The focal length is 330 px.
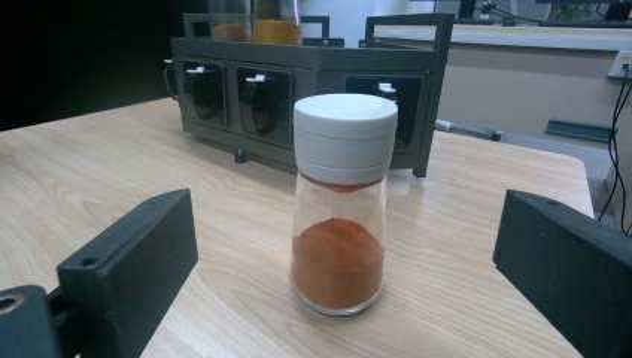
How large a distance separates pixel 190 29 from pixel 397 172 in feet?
1.513

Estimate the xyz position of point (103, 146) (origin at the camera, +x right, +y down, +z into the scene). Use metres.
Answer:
(-0.350, -0.053, 0.534)

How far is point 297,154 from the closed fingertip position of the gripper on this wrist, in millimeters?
91

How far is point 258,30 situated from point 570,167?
499 mm

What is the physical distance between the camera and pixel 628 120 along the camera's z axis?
1.254m

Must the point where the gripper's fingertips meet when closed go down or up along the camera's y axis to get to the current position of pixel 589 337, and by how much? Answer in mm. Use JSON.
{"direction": "down", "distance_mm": 28}

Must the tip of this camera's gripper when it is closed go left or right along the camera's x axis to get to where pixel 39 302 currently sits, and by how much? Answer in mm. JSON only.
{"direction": "left", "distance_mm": 56}

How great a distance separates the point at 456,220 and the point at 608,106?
4.727ft

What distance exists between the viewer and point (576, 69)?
131.1 cm

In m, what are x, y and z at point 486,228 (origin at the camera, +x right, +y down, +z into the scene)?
(0.180, 0.052, 0.338)

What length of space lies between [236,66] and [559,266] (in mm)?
415

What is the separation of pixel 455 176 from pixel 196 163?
0.372 m

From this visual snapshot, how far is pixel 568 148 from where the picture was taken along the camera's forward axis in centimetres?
142.6

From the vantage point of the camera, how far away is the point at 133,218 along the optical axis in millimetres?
78

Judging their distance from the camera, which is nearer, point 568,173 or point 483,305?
point 483,305

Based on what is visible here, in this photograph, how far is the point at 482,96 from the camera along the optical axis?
1532mm

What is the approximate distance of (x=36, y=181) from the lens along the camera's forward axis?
0.418 meters

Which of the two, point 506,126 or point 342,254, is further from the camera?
point 506,126

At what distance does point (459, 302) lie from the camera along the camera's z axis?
251 mm

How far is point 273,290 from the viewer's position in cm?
26.1

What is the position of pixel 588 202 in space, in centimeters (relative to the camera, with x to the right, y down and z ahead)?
(33.1, 2.8, 39.0)

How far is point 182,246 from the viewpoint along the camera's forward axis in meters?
0.090

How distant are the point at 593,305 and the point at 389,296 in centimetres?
19.9

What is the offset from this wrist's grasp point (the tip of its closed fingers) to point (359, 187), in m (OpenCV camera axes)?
(0.018, -0.002, 0.082)

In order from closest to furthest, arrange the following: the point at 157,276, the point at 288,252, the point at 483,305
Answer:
1. the point at 157,276
2. the point at 483,305
3. the point at 288,252

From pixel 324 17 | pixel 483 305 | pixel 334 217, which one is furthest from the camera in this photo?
pixel 324 17

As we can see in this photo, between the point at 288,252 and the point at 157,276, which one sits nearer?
the point at 157,276
